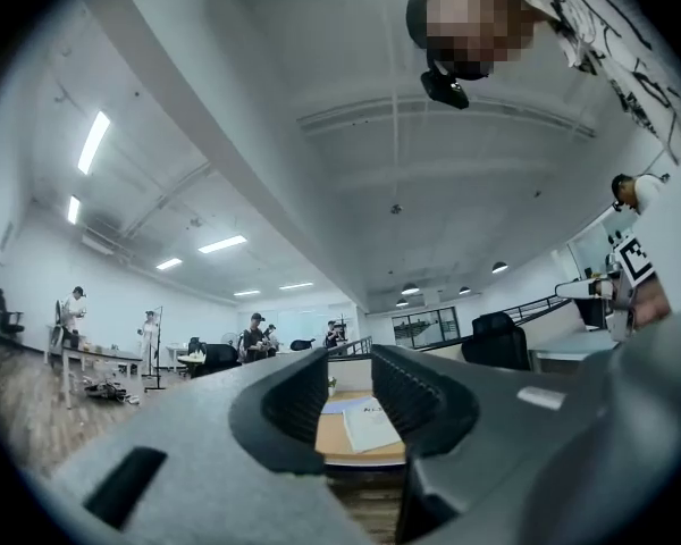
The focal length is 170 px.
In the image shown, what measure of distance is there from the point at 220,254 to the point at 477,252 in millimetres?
8740

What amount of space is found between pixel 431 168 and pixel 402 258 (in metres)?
3.344

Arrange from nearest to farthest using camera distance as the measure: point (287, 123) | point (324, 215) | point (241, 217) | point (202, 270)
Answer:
point (287, 123) < point (324, 215) < point (241, 217) < point (202, 270)

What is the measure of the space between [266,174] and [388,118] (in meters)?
1.645

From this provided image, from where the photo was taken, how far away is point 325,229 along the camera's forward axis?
2338 millimetres

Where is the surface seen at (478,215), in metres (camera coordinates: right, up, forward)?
(3.594, 1.474, 3.578)

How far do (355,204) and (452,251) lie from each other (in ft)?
13.698

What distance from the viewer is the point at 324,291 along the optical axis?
6.362m

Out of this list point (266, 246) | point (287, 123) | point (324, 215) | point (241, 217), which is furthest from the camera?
point (266, 246)

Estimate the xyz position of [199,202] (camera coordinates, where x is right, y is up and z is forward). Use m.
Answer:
(-2.774, 1.332, 2.663)

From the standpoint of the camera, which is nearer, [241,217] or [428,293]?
[241,217]

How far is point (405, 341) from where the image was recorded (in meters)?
6.283

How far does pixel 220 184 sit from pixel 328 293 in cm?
480.7

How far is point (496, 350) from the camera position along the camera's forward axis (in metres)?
0.902

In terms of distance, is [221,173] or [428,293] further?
[428,293]

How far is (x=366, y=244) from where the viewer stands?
4.621 m

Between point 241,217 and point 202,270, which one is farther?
point 202,270

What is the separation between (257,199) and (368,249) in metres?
3.990

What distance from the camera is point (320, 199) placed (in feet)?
7.276

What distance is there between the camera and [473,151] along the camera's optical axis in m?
2.052

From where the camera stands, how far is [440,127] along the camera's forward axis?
1.775 meters

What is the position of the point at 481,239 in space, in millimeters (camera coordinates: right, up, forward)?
(4650, 1069, 4590)

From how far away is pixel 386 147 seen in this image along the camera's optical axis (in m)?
2.139
